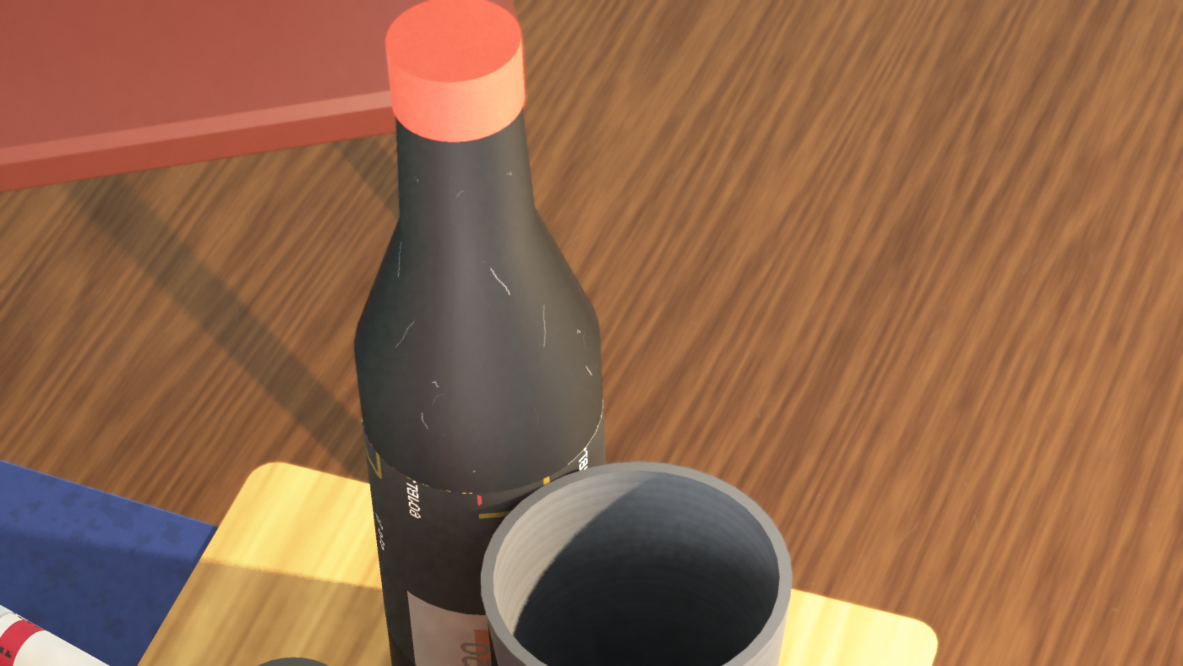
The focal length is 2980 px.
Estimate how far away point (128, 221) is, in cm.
222.3
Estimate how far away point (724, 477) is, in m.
2.02
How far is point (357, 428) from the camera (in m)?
2.06
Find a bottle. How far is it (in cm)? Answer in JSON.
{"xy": [466, 334], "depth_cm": 69.3}
